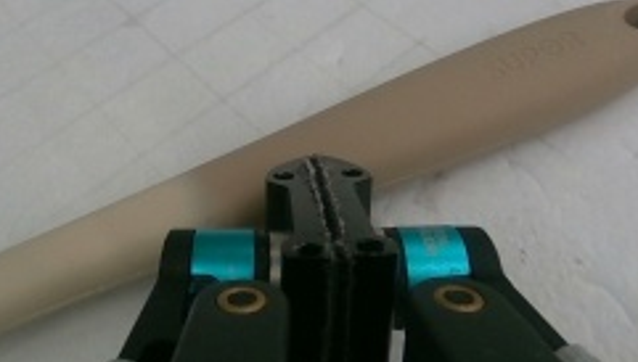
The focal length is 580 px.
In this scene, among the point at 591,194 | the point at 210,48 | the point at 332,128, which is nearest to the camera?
the point at 332,128

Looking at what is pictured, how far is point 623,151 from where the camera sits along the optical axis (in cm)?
12.9

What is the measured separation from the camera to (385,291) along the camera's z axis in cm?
7.7

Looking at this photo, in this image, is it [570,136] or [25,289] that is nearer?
[25,289]

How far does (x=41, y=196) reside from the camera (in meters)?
0.119

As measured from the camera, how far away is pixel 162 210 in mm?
97

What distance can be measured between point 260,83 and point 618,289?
0.086 meters

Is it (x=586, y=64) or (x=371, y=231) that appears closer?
(x=371, y=231)

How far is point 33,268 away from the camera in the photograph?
9.0 centimetres

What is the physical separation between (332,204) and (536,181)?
0.187 ft

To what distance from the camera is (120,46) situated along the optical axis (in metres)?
0.144

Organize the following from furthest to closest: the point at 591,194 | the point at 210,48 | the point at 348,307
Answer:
1. the point at 210,48
2. the point at 591,194
3. the point at 348,307

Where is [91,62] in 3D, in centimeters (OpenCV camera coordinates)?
(-5.8, -3.0, 14.0)

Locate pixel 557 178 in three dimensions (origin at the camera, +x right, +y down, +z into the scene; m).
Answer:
(0.049, 0.000, 0.125)

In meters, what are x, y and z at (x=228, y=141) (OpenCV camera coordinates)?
(-0.021, -0.009, 0.128)

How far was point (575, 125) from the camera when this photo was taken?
133 mm

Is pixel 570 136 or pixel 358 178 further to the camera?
pixel 570 136

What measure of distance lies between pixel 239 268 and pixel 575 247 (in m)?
0.070

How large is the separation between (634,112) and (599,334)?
54 millimetres

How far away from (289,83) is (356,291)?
7.4 cm

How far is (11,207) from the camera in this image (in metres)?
0.118

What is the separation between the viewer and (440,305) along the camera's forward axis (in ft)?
0.231

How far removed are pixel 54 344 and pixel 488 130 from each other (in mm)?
86
